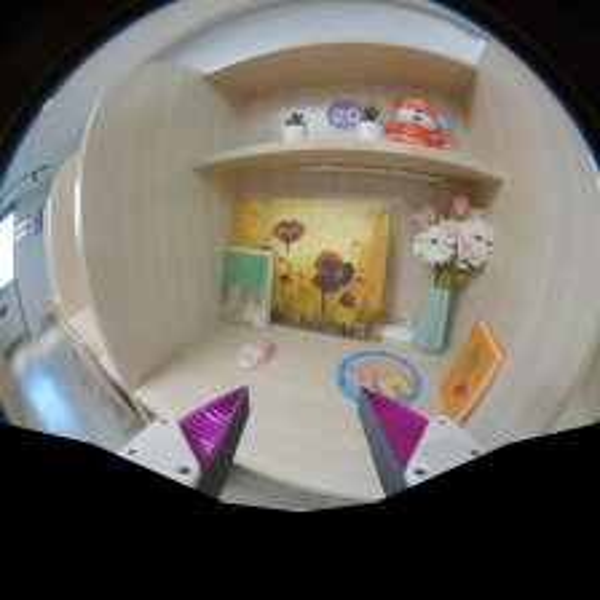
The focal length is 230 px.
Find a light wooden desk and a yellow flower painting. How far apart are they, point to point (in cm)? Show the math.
Light wooden desk: pixel (282, 416), depth ≈ 42.6 cm
Yellow flower painting: pixel (309, 261), depth ≈ 67.7 cm
Difference across the image ≈ 35.0 cm
Depth difference = 67.7 - 42.6 = 25.1 cm
Straight-line distance = √(difference across the image² + depth difference²) = √(35.0² + 25.1²) = 43.1 cm
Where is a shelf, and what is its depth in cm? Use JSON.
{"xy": [349, 156], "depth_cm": 45.3}
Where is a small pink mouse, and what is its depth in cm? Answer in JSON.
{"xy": [258, 352], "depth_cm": 56.6}
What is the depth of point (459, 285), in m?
0.565
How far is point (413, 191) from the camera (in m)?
0.567
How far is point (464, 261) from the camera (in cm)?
45.6
